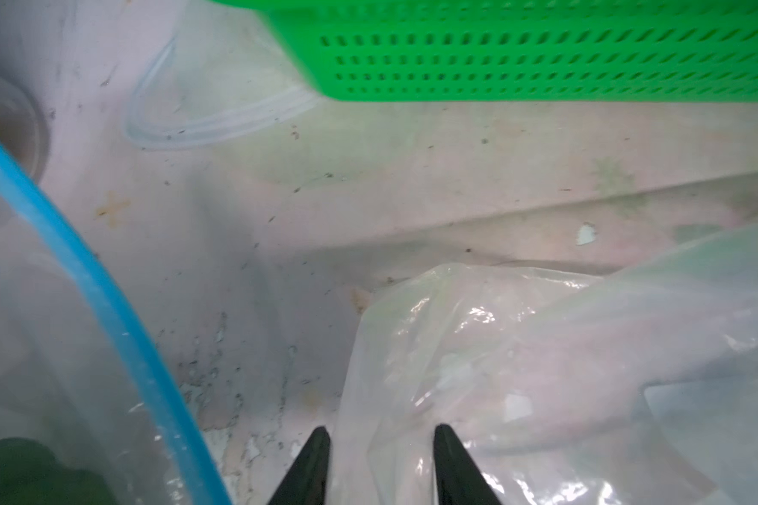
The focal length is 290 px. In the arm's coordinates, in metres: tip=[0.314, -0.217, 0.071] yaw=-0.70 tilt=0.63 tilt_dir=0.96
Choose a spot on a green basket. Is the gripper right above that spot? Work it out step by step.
Green basket: pixel (397, 46)
Where the gripper would land: (388, 386)
Error right in the picture ≈ 0.006 m
Error up in the picture ≈ 0.139 m
Picture right, in the arm's axes = (cos(yaw), sin(yaw)) = (cos(-0.70), sin(-0.70)) = (0.765, -0.644)
Picture up, in the arm's axes = (-sin(yaw), cos(yaw)) = (0.644, 0.765)
Move = error right × picture right + error up × picture up = 0.006 × (0.765, -0.644) + 0.139 × (0.644, 0.765) = (0.094, 0.102) m
Goal = tip + move = (0.314, -0.217) + (0.094, 0.102) = (0.408, -0.115) m
Length of the move = √(0.094² + 0.102²) = 0.139 m
Lined up (within 0.02 m)? 0.139 ≥ 0.02, so no
